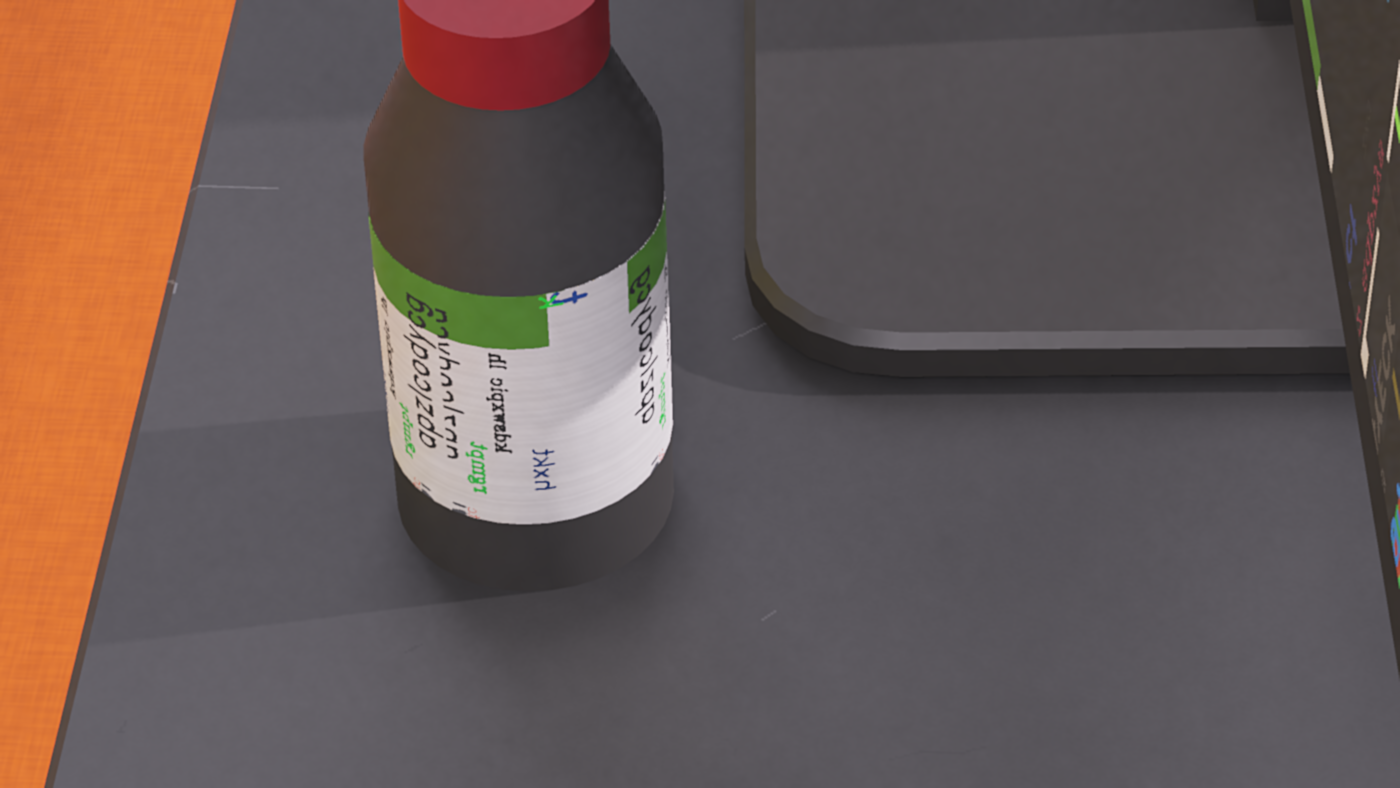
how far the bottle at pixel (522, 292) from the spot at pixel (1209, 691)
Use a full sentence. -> The segment joining the bottle at pixel (522, 292) and the spot at pixel (1209, 691) has a length of 122mm.
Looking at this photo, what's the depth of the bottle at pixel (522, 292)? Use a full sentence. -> The estimated depth of the bottle at pixel (522, 292) from the camera is 580mm.
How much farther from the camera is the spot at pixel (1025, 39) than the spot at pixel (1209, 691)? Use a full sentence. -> The offset in depth of the spot at pixel (1025, 39) relative to the spot at pixel (1209, 691) is 99mm.
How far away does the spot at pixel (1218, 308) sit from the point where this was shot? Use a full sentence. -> Measured from the camera, the spot at pixel (1218, 308) is 653mm away.
